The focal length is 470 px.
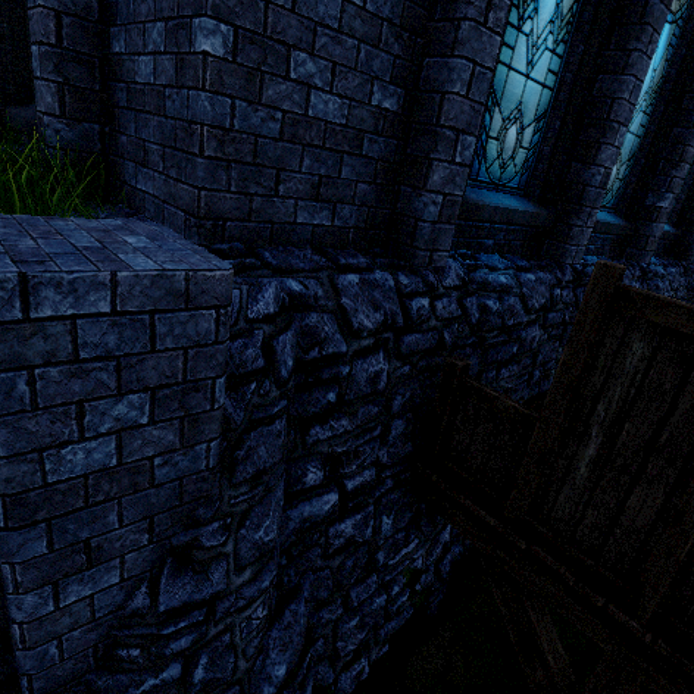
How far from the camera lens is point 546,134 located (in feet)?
17.8

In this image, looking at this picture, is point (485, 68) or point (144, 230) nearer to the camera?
point (144, 230)

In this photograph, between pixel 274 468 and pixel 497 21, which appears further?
pixel 497 21

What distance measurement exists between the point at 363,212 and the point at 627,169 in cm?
562

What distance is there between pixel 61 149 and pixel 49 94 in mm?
393

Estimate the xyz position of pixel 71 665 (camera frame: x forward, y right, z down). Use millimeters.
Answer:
(2536, -1443, 1680)

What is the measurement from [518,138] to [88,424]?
5.05 metres

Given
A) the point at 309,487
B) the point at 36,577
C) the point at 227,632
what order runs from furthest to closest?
the point at 309,487
the point at 227,632
the point at 36,577

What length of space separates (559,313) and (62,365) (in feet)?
19.0

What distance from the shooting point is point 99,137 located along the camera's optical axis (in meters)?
4.23

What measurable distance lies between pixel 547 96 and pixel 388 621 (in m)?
5.97

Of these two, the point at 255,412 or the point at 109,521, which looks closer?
the point at 109,521

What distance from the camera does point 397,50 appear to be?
12.0 ft

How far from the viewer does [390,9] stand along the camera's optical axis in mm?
3486

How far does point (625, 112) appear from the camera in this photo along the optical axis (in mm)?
5473

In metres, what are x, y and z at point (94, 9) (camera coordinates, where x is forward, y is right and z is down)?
(3.89, -1.96, -2.64)

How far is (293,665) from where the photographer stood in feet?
11.3

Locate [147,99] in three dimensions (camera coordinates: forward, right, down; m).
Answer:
(3.53, -1.42, -1.78)

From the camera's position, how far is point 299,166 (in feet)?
11.5

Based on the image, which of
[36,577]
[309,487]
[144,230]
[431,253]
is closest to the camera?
[36,577]

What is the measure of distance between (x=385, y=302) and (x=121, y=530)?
2.41 meters

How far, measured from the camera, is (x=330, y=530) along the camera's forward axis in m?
3.89

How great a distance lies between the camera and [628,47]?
5.22 meters
